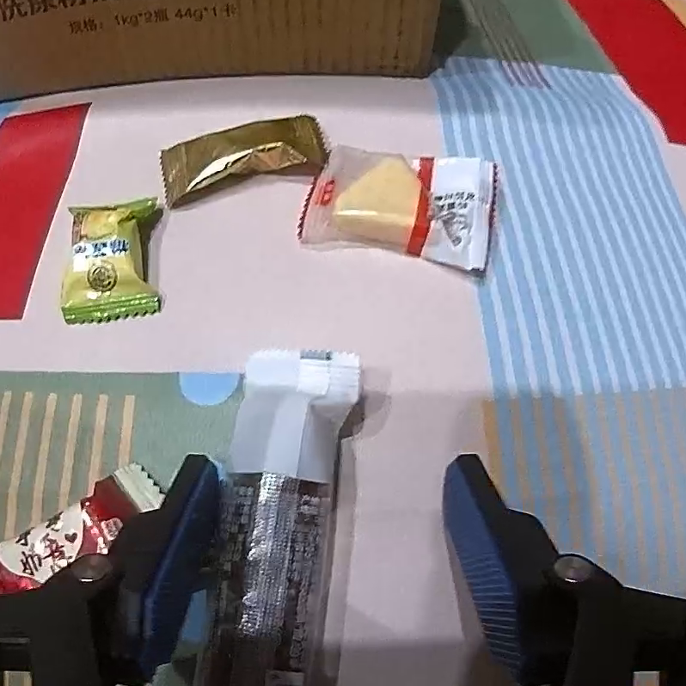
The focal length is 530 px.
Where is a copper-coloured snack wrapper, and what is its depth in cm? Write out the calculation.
Location: (211, 159)
Endpoints: (163, 176), (322, 136)
Size in the image = sqrt((322 - 163)**2 + (176 - 136)**2) = 164 px
Physical size ~ 5.8 cm
Distance = focal length * physical size / size in the image = 530 * 5.8 / 164 = 18.7 cm
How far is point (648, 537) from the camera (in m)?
0.12
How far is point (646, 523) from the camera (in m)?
0.12
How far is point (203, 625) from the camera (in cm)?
10.9
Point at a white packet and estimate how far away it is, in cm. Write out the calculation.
Location: (431, 210)
Endpoints: (311, 188), (492, 217)
Size in the image = sqrt((492 - 311)**2 + (217 - 188)**2) = 183 px
Physical size ~ 5.9 cm
Distance = focal length * physical size / size in the image = 530 * 5.9 / 183 = 17.1 cm
